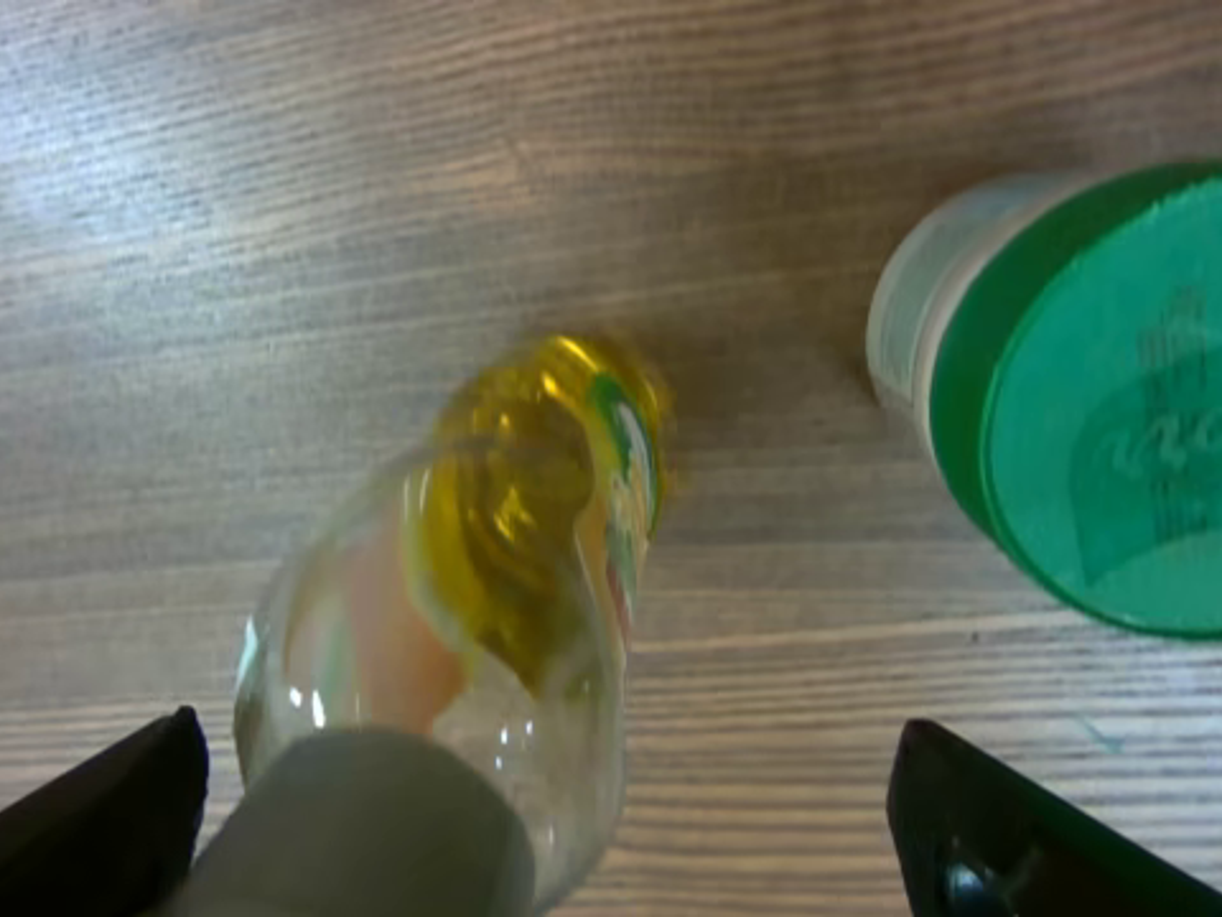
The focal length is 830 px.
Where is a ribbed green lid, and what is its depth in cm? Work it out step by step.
Pixel: (1151, 396)
Opposite edges: (1149, 171), (1149, 630)
Size in pixels = 630 - 171 = 459 px
Physical size ~ 6.3 cm
Depth = focal length * physical size / size in pixels = 830 * 6.3 / 459 = 11.4 cm
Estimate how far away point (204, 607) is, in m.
0.251
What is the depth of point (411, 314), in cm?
21.1
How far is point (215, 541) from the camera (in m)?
0.243
